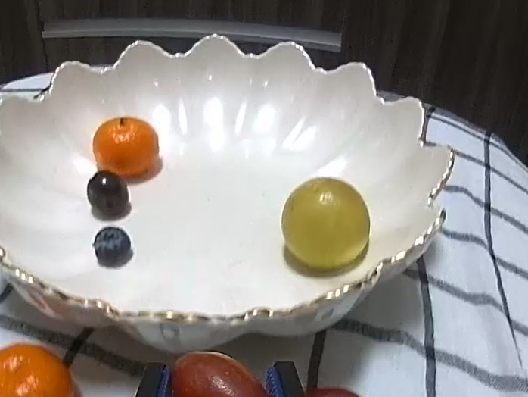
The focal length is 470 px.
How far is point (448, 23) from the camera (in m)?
0.661
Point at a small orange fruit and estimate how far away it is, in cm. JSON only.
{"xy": [125, 146], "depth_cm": 29.8}
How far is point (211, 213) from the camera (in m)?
0.291
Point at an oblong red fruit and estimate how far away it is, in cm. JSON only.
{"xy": [222, 395], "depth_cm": 10.9}
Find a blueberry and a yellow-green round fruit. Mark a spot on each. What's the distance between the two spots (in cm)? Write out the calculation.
Blueberry: pixel (112, 247), depth ~ 25.2 cm
Yellow-green round fruit: pixel (326, 224), depth ~ 22.8 cm
Offset across the image ~ 11.2 cm
Depth offset = 25.2 - 22.8 = 2.4 cm
Total distance = sqrt(offset across the image**2 + depth offset**2) = sqrt(11.2**2 + 2.4**2) = 11.5 cm
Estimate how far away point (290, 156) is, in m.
0.332
